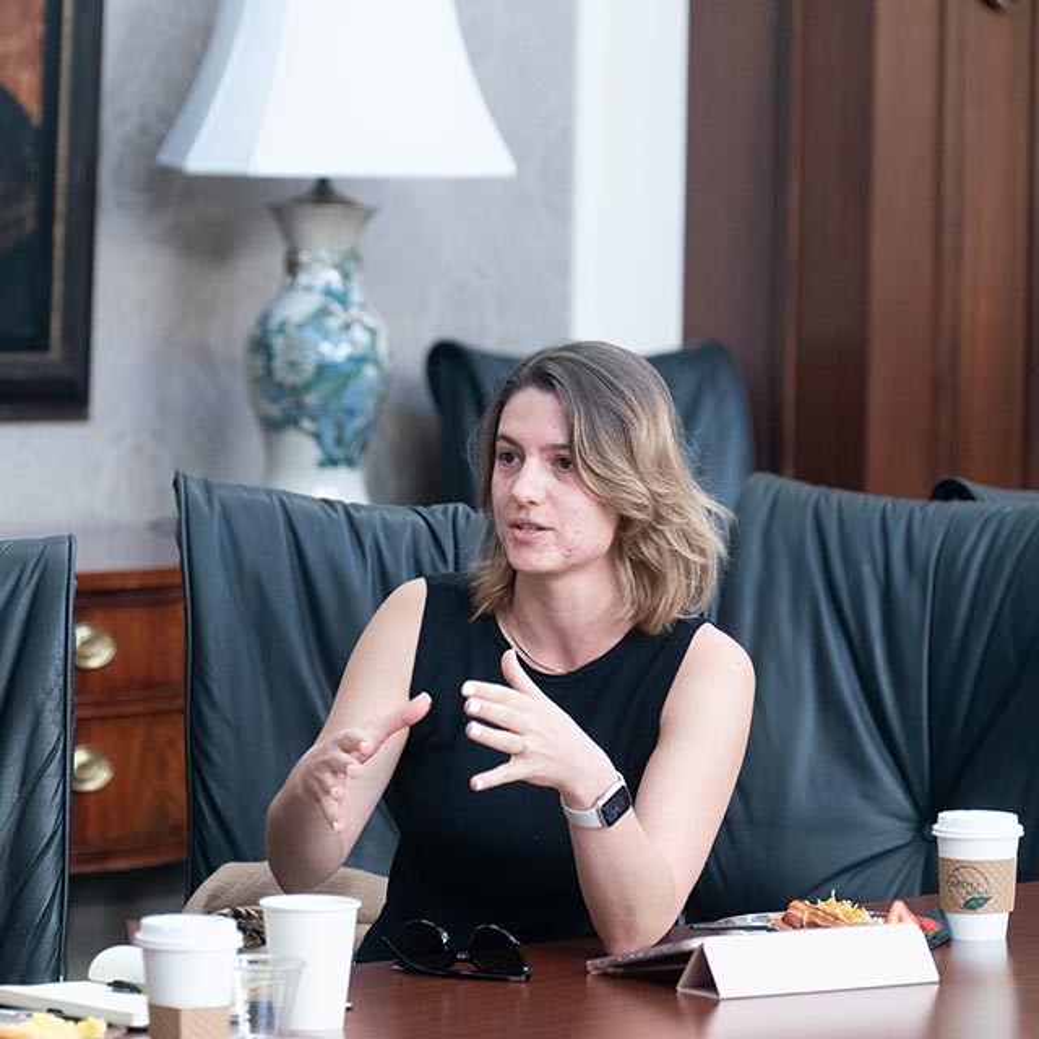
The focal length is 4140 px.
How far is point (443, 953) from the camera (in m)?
3.767
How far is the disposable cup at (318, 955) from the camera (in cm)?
355.9
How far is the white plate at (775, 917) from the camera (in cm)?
389.8
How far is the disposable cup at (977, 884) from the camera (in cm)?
394.3
